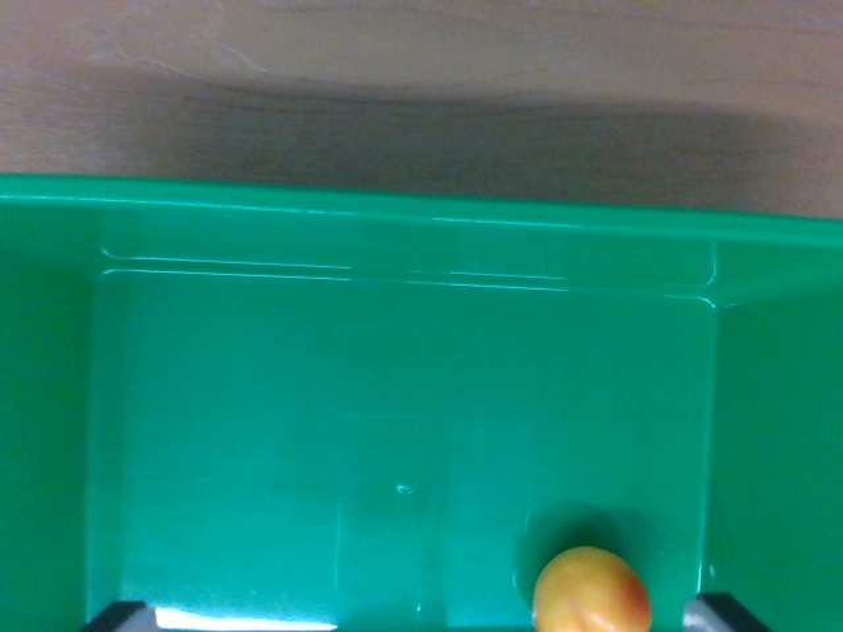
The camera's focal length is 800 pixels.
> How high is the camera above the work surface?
About 45.0 cm.
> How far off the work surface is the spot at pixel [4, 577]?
About 7.8 cm.
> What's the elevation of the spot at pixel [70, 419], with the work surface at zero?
About 2.7 cm.
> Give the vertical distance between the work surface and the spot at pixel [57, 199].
About 13.8 cm.
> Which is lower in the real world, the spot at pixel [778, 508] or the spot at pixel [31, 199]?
The spot at pixel [778, 508].
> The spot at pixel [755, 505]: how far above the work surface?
About 4.6 cm.
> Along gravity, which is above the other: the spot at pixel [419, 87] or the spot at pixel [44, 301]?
The spot at pixel [44, 301].
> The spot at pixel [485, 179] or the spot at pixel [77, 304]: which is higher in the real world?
The spot at pixel [77, 304].
